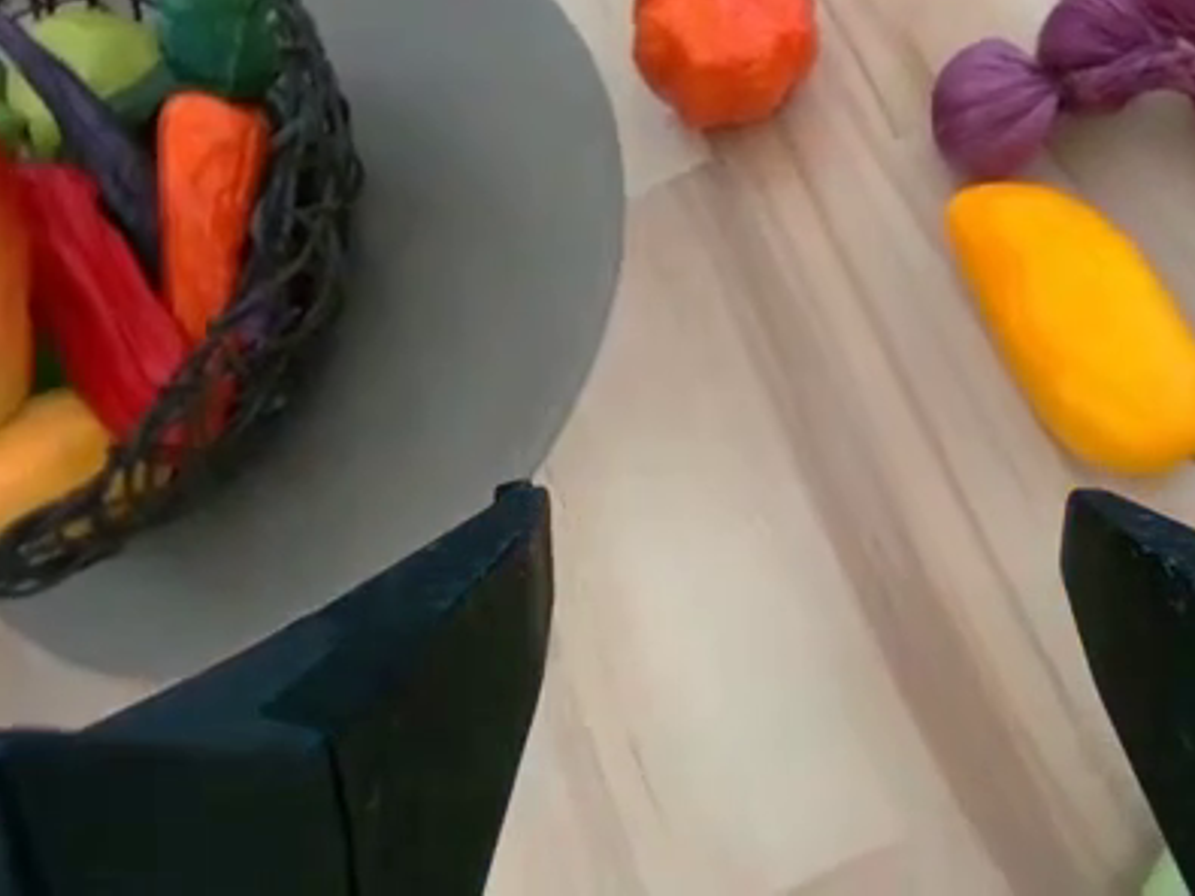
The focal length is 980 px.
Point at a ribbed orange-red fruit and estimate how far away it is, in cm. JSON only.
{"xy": [724, 28], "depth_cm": 36.9}
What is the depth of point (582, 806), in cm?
35.5
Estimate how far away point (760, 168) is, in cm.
41.2
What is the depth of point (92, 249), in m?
0.353
